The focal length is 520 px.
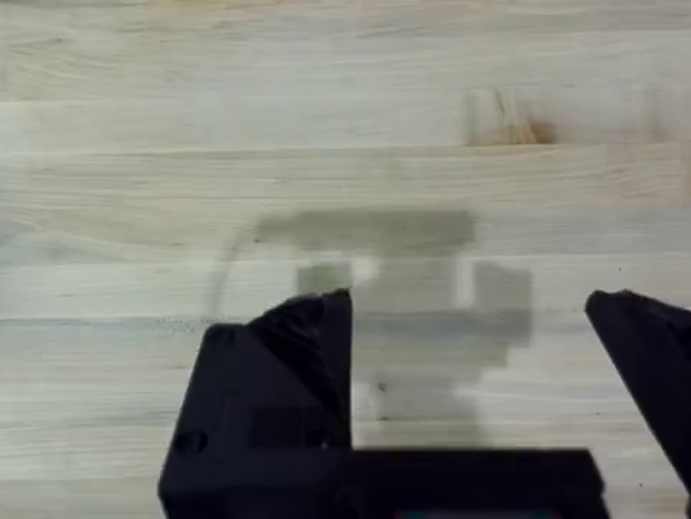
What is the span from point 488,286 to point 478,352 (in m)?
0.06

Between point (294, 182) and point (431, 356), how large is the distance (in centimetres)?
18.6

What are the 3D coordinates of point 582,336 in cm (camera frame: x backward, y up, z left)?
(-43.4, -6.4, -19.8)

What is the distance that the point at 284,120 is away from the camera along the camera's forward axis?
0.44m

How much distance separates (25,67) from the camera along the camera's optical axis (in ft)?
1.46

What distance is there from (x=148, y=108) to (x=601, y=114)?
376mm

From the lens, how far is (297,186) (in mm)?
440

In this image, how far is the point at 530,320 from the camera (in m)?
0.44

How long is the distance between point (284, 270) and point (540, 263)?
0.21 meters

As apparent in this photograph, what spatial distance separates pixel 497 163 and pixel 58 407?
16.72 inches

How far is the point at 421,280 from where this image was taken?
43.8cm

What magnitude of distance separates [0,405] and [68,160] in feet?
0.71

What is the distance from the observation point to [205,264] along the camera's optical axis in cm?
44.3

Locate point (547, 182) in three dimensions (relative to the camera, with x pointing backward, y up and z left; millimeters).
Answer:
(-434, 64, -168)

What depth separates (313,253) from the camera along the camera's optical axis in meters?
0.44

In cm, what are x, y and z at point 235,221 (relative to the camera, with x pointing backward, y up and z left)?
(-44.2, 3.2, 9.2)

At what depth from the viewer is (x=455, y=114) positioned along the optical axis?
43.6cm

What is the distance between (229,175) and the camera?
0.44m
